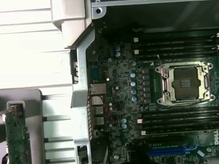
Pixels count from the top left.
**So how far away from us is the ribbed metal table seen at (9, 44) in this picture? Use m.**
It's 0.387 m away.

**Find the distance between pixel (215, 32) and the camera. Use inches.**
I'd say 13.3 in.

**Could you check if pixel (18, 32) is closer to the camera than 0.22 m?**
Nope.

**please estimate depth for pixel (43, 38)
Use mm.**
Approximately 381 mm.

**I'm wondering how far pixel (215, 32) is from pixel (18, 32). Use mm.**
Roughly 353 mm in a straight line.

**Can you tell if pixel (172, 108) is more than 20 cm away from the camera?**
Yep.

